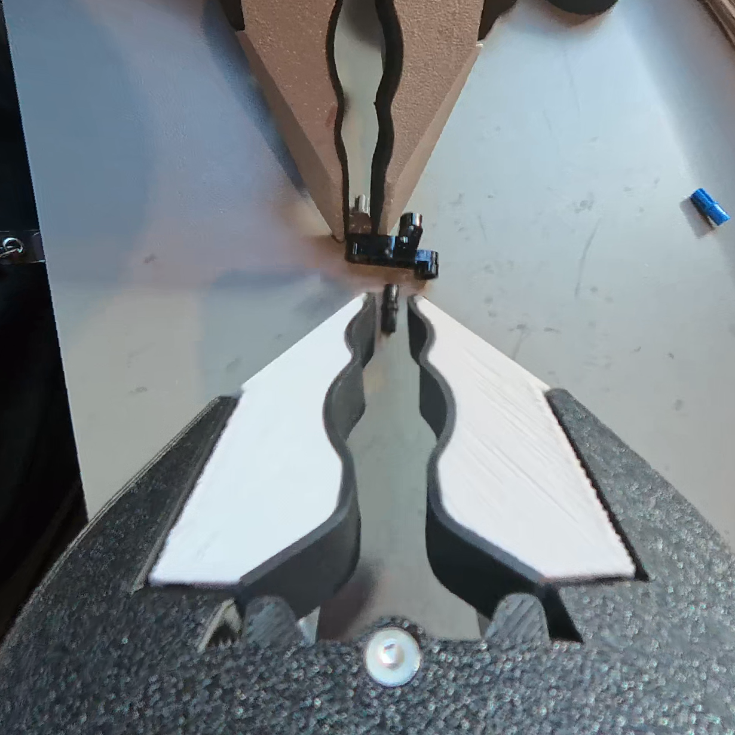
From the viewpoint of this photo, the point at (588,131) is seven inches away.
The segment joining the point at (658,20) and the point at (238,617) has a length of ten inches.
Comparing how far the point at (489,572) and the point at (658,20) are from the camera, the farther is the point at (658,20).
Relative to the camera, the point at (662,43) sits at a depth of seven inches.
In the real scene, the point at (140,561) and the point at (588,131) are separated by eight inches, point to point.
